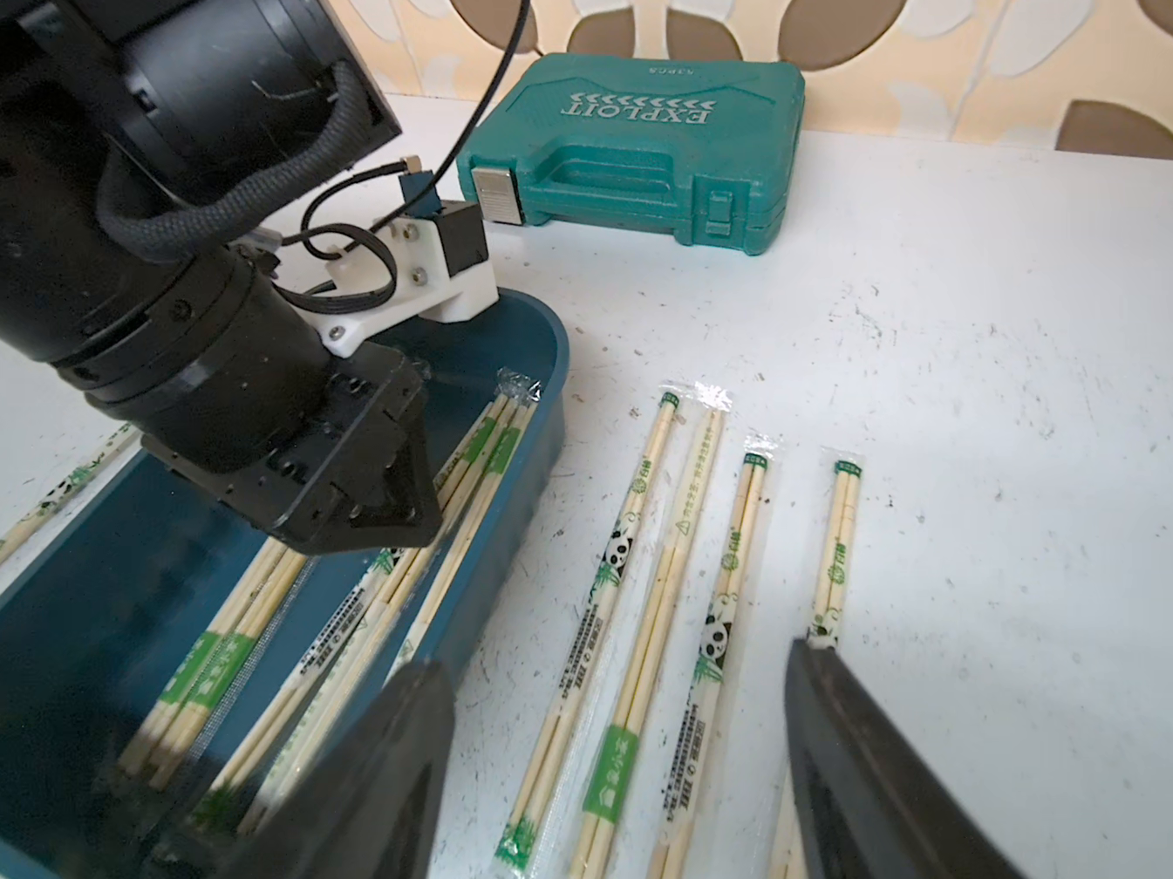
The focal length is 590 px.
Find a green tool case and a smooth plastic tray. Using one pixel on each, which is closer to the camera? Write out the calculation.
Green tool case: at (630, 144), depth ≈ 42.8 cm
Smooth plastic tray: at (49, 685), depth ≈ 22.8 cm
Comparison: 22.8 < 42.8
Answer: smooth plastic tray
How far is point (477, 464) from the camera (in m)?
0.31
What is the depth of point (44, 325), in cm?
15.0
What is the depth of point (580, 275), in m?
0.42
